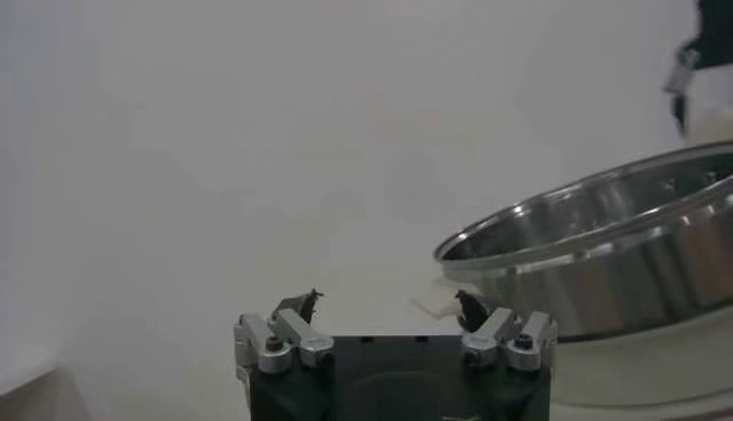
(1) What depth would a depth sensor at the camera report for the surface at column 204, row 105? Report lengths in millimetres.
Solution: 646
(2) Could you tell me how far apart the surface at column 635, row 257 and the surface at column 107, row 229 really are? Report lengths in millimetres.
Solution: 724
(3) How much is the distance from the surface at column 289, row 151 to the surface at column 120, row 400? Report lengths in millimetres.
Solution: 513
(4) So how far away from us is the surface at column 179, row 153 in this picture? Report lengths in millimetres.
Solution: 642
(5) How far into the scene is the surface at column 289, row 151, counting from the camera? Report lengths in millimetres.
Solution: 666
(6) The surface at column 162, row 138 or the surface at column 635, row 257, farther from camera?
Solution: surface at column 162, row 138
